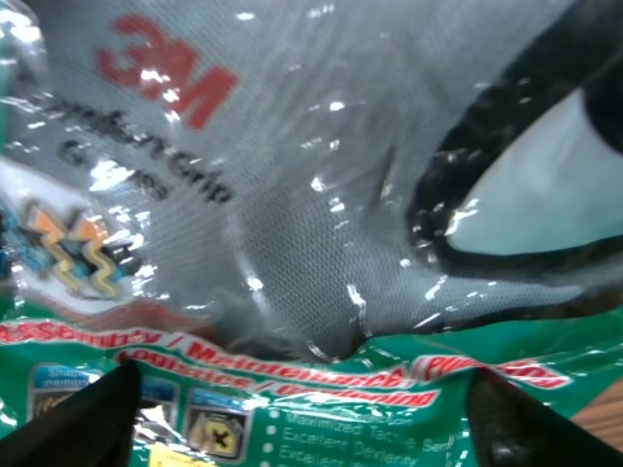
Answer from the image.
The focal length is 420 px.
### Roughly how far is the spot at pixel column 396, row 393 from the spot at pixel column 475, row 139 in the actual scene?
A. 0.058 m
B. 0.036 m
A. 0.058 m

### From this vantage point, how far off is the spot at pixel column 126, row 344?
A. 0.088 m
B. 0.061 m
C. 0.184 m
D. 0.127 m
A. 0.088 m

### In terms of distance from the camera, does the spot at pixel column 382, row 384 exceed the spot at pixel column 295, row 139?
A. No
B. Yes
B. Yes

### Does the camera see the spot at pixel column 475, row 139 from a shorter distance than the spot at pixel column 24, row 378?
A. Yes
B. No
A. Yes

### Depth of the spot at pixel column 396, row 393 from the viewer?
A. 0.052 m
B. 0.028 m
C. 0.095 m
C. 0.095 m

### Determine the distance from the spot at pixel column 382, row 384 to the spot at pixel column 126, row 344.
A. 0.267 m
B. 0.056 m
C. 0.026 m
D. 0.123 m
B. 0.056 m

### Say the depth of the spot at pixel column 262, row 415.
A. 0.228 m
B. 0.148 m
C. 0.096 m
C. 0.096 m

